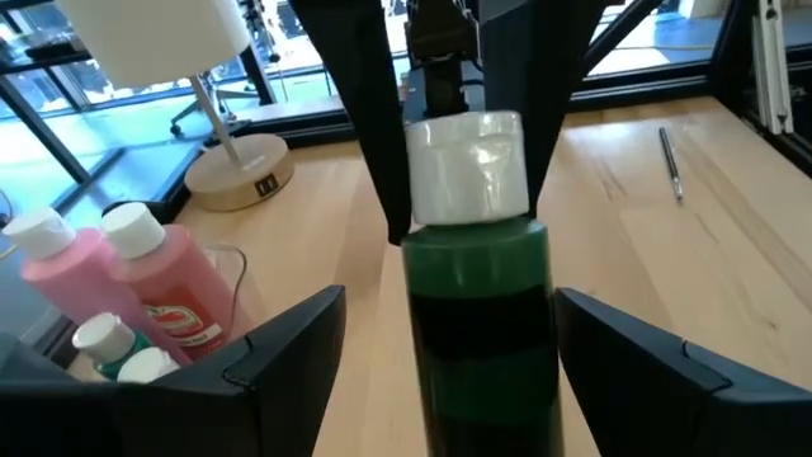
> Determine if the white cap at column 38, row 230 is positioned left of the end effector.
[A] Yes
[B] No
A
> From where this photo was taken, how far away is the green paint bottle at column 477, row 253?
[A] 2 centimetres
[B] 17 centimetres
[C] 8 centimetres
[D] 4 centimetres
C
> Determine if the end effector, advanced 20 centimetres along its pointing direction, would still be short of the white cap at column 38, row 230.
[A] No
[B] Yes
A
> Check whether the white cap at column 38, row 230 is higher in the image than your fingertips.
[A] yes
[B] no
A
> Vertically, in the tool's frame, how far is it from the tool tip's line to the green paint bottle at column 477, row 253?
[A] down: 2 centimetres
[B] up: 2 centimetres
B
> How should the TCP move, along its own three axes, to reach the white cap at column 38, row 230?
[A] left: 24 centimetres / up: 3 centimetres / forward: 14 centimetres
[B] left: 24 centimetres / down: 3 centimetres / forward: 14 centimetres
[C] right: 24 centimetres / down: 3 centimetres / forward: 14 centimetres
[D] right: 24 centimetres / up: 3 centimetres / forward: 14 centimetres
B
